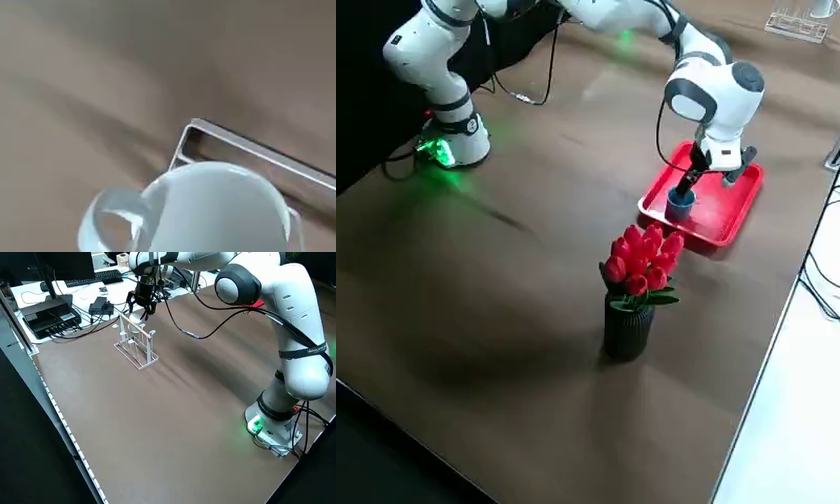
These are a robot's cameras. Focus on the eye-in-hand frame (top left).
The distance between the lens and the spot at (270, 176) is 29.4 cm.
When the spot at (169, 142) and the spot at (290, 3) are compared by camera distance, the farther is the spot at (169, 142).
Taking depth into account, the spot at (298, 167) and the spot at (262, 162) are 2.5 cm apart.
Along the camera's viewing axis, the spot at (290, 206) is 29.6 cm out.
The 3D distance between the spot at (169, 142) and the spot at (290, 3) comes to 12.5 cm.
